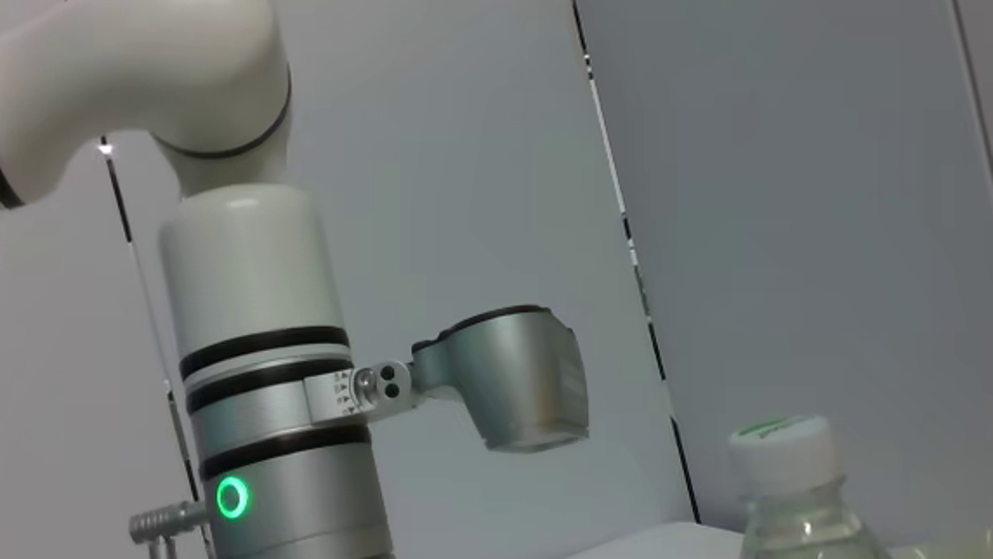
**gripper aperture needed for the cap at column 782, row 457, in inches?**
1.2 inches wide.

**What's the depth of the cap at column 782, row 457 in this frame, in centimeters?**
Its depth is about 31.7 centimeters.

